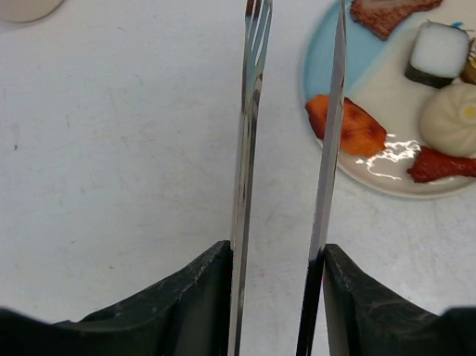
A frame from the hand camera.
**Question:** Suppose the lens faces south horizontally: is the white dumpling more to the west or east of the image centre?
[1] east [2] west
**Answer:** 2

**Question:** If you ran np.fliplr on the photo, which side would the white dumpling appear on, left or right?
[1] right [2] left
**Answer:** 2

